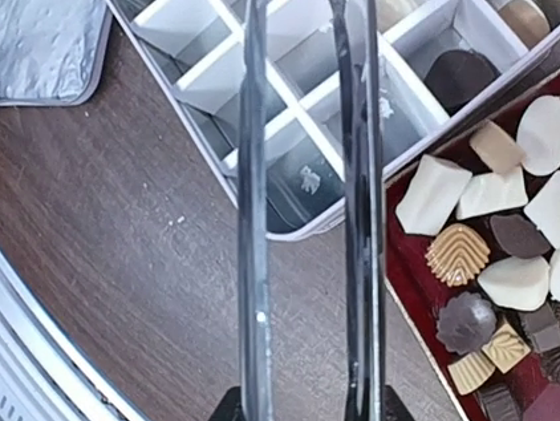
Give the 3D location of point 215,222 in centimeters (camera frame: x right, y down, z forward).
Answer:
(-3.6, 0.7, 25.3)

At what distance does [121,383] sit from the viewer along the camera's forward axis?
0.28 m

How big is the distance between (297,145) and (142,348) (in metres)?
0.16

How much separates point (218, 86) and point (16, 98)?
0.19 meters

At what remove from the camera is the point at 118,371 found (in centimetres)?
27.5

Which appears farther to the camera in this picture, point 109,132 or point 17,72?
point 17,72

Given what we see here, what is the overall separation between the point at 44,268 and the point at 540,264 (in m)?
0.31

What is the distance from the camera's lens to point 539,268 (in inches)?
7.27

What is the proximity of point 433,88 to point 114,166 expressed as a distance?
0.639 ft

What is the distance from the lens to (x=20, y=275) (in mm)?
301

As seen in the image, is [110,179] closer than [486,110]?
No

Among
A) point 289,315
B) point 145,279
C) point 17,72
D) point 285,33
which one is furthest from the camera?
point 17,72

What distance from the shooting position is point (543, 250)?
0.618ft

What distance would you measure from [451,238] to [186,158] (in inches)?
6.01

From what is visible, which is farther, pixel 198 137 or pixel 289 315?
pixel 289 315

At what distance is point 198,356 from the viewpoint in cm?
25.7

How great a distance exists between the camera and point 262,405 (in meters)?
0.07

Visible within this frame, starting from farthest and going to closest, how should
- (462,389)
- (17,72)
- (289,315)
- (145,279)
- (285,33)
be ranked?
1. (17,72)
2. (145,279)
3. (289,315)
4. (285,33)
5. (462,389)

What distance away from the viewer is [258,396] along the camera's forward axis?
0.224 ft

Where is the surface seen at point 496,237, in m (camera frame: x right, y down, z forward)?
(0.102, 0.014, 0.196)

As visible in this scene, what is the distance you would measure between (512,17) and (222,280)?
0.21m

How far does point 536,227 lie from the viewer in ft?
0.62

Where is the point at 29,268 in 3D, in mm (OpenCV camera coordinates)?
(-185, 47, 297)
